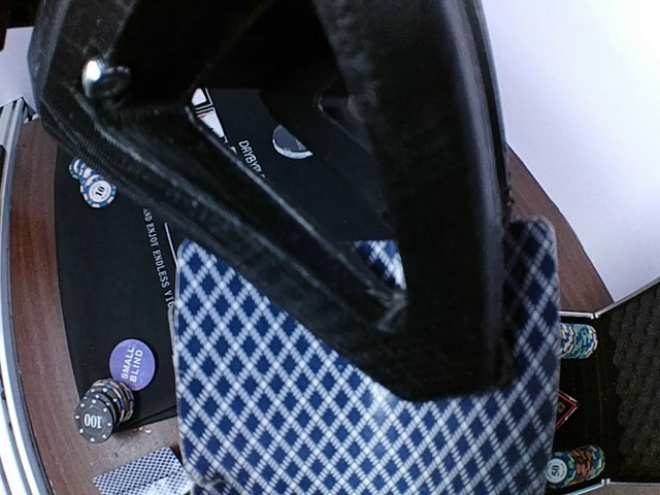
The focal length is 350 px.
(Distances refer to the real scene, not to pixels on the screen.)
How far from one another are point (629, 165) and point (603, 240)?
0.379 ft

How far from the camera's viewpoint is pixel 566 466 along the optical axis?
24.4 cm

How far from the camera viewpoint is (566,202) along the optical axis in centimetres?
43.7

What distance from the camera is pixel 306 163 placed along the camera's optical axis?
393mm

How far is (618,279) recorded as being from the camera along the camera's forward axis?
38.2 cm

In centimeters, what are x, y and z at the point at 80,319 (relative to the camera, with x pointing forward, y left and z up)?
(26.9, 24.2, -7.1)

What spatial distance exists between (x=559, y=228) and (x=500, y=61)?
0.27 metres

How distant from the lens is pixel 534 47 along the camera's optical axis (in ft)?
1.29

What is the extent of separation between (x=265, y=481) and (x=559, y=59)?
1.774 ft

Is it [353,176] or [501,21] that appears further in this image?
[501,21]

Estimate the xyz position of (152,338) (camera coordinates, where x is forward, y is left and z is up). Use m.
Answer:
(0.277, 0.163, -0.084)

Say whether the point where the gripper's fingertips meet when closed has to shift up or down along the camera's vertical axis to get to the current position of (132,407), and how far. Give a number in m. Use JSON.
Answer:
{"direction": "down", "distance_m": 0.084}

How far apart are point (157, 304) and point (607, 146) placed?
559 millimetres

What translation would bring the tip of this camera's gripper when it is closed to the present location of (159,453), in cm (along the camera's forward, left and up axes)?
(13.7, 14.6, -11.7)

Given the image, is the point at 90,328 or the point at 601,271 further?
the point at 601,271

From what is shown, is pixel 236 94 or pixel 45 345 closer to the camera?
pixel 45 345

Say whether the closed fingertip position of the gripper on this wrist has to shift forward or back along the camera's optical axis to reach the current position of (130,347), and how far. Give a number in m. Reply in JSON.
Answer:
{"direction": "forward", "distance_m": 0.175}

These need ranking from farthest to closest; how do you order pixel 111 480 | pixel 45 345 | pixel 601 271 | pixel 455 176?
pixel 601 271 → pixel 45 345 → pixel 111 480 → pixel 455 176

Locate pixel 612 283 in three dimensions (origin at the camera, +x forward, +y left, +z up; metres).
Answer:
(0.392, -0.399, -0.055)

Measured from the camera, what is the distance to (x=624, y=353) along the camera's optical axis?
283 millimetres

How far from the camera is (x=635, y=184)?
0.33m

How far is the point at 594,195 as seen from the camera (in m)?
0.39

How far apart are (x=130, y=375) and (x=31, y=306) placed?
0.478 feet

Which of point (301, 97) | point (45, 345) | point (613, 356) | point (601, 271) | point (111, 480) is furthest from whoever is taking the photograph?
point (601, 271)

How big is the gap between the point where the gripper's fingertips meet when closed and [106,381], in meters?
0.25

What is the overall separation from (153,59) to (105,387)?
29.1 centimetres

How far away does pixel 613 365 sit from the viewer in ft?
0.96
